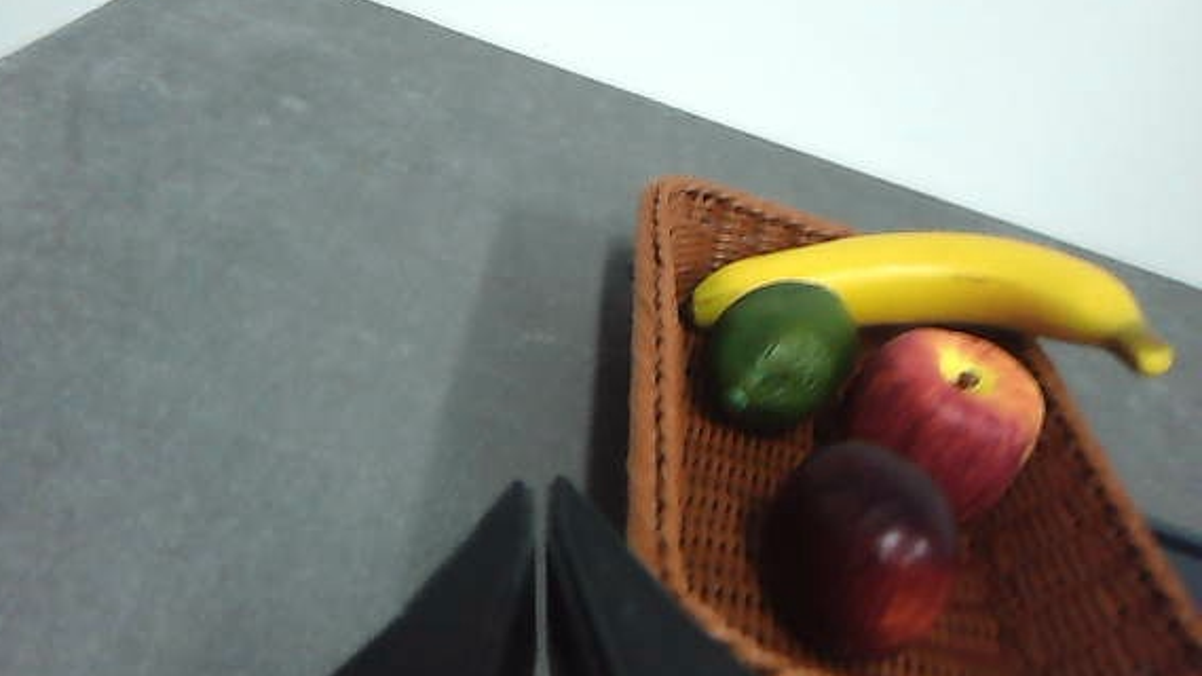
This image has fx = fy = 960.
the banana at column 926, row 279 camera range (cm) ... 44
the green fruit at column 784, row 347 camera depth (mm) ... 381
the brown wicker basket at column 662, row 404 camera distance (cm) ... 32
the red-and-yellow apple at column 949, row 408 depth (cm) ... 35
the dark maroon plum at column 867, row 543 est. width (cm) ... 7
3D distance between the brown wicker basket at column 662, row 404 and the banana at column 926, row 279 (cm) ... 19
